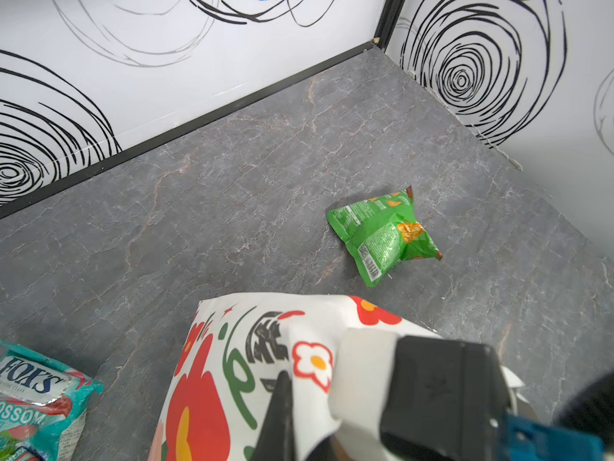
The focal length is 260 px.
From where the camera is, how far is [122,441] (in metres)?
0.271

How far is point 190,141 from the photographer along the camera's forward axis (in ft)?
1.430

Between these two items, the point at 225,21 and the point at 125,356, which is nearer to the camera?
the point at 125,356

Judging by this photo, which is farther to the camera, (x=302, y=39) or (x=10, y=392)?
(x=302, y=39)

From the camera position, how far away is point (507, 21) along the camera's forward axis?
467 mm

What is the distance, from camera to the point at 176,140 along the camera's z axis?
433 millimetres

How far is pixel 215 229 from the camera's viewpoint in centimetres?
38.1

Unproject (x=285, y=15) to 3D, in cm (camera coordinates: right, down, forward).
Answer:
(-3.9, -35.3, 45.5)

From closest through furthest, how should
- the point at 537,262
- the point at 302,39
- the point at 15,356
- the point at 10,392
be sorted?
the point at 10,392 < the point at 15,356 < the point at 537,262 < the point at 302,39

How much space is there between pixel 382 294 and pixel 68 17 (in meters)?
0.510

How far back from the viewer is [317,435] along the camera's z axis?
0.064 m

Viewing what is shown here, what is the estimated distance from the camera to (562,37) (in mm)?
426

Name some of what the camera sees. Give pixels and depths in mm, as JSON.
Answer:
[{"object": "teal-white packet", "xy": [17, 403], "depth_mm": 223}, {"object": "green packet", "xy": [383, 236], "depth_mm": 347}]

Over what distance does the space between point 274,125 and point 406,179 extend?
0.836 ft

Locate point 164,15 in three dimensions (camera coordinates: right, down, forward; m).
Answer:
(-0.197, -0.275, 0.347)

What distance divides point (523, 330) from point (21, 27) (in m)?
0.728

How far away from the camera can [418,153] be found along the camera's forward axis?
19.48 inches

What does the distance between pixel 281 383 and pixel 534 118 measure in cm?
64.4
